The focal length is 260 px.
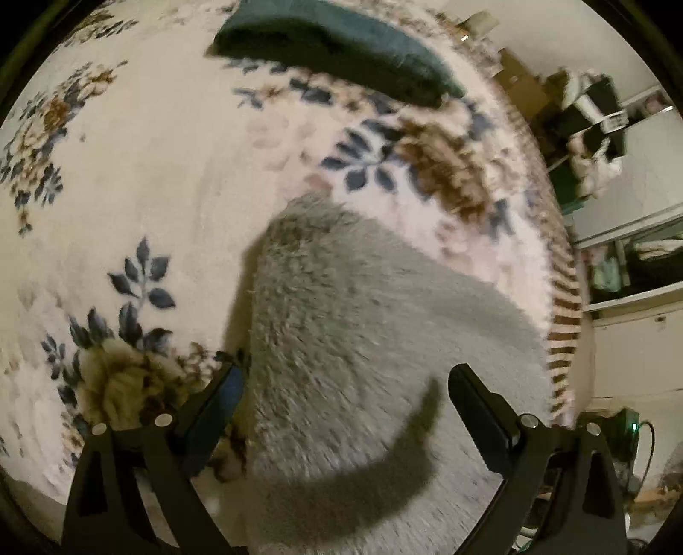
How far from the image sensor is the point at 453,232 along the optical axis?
9.82 inches

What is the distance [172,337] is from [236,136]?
6.68 inches

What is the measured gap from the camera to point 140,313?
0.497 ft

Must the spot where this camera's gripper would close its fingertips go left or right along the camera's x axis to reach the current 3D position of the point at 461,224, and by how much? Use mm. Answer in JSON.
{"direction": "right", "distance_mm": 128}

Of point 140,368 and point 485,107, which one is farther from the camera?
point 485,107

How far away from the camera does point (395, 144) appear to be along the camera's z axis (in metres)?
0.244

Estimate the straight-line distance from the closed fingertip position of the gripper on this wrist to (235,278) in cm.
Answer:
9.9

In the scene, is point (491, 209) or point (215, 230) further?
point (491, 209)

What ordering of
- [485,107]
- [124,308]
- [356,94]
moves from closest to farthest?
[124,308] < [356,94] < [485,107]

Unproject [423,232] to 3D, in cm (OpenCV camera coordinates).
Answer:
(7.4, -5.5, 23.3)

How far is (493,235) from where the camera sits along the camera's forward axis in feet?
0.909

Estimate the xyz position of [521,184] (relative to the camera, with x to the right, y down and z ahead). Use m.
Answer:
(0.303, -0.182, 0.342)

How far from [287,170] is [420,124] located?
19.5cm

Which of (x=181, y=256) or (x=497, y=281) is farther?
(x=497, y=281)

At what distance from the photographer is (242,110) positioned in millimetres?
184

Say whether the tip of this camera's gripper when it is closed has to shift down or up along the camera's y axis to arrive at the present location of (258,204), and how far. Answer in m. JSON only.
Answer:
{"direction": "up", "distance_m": 0.100}

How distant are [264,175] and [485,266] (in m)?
0.240

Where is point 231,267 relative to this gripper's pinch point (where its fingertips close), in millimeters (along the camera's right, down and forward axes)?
(-80, -52, 45)

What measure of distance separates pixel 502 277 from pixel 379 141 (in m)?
0.204

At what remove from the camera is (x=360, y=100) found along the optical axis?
0.788 feet

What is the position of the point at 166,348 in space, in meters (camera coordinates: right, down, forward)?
(-0.133, 0.042, 0.160)

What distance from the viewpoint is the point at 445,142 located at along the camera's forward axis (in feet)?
0.919

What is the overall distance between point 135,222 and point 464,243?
11.95 inches

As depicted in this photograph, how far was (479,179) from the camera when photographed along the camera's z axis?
0.290 metres

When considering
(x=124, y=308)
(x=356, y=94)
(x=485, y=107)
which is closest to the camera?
(x=124, y=308)

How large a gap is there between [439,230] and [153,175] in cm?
26.4

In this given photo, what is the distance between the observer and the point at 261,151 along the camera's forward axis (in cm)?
18.7
